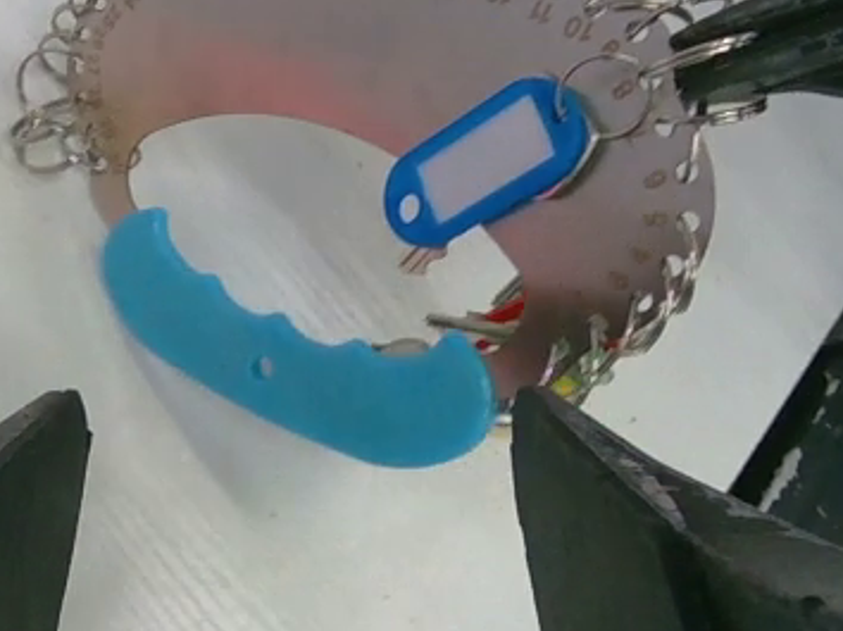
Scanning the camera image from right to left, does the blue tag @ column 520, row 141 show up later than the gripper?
No.
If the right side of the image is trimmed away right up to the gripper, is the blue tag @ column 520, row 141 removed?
Yes.
